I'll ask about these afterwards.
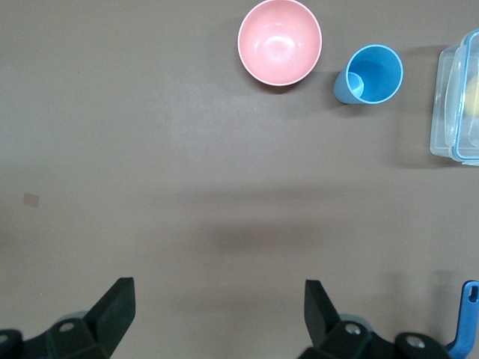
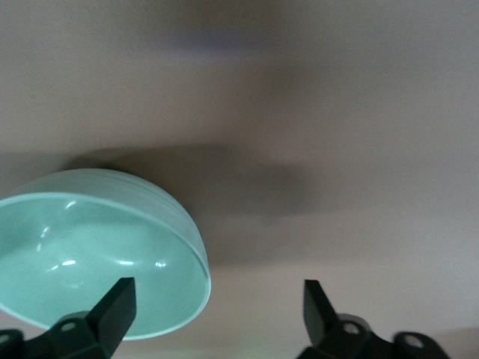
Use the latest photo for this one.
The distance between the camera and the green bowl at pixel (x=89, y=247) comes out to 22 centimetres.
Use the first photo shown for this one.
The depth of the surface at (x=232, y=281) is 57 centimetres.
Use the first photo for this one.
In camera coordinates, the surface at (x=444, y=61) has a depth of 50 centimetres.
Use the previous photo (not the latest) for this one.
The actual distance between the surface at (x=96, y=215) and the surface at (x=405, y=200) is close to 59 centimetres.
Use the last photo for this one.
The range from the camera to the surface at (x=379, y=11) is 15 centimetres.
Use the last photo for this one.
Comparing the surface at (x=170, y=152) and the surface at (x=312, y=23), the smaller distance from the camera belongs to the surface at (x=312, y=23).
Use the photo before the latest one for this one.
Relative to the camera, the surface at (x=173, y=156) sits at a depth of 54 centimetres.
